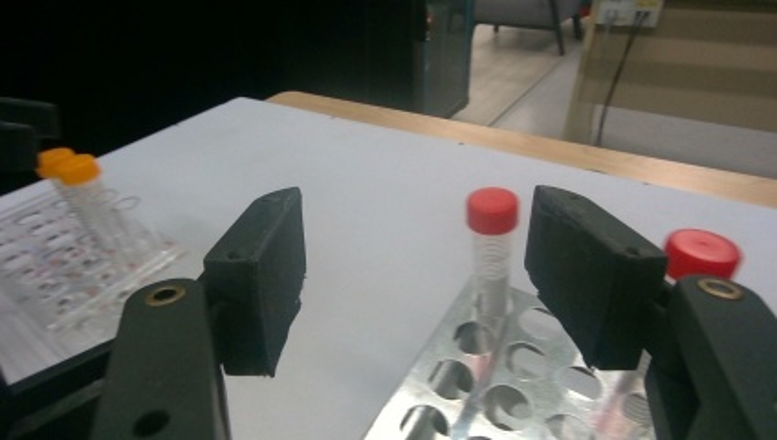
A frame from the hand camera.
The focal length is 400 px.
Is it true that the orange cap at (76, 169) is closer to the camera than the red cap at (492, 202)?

no

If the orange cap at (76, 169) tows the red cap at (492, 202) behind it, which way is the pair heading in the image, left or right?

left

